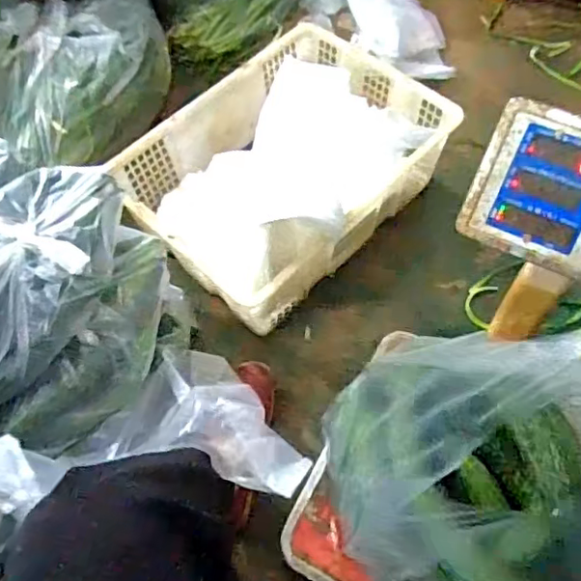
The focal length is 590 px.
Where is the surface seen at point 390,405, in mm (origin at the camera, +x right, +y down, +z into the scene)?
(99, 114, 582)

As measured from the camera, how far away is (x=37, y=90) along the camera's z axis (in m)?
1.010

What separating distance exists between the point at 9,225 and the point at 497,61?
1012 millimetres

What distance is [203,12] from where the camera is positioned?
121.8cm

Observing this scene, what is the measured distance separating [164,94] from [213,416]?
84.6 cm

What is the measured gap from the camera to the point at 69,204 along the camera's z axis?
706mm

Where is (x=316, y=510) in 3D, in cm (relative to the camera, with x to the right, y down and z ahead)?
(3.1, 26.7, 71.4)

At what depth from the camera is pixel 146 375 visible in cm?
75.0

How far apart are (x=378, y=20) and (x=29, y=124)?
707 mm

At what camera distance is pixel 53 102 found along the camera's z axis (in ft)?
3.287

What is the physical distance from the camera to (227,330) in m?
0.964

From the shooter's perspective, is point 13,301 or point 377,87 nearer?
point 13,301

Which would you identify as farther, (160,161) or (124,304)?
(160,161)

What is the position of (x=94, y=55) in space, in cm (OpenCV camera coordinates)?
(-33.4, -40.0, 100.1)

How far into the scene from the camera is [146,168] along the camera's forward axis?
983 mm

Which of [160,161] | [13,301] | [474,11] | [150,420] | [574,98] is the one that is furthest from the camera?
[474,11]

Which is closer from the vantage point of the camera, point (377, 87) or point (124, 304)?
point (124, 304)

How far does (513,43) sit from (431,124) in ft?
1.453

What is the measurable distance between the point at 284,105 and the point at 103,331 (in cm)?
50.0

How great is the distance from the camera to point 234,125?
1.033 m

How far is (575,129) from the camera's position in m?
0.580

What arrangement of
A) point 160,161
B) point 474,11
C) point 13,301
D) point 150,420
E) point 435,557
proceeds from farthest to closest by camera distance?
1. point 474,11
2. point 160,161
3. point 150,420
4. point 13,301
5. point 435,557

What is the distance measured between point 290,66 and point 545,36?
24.99 inches
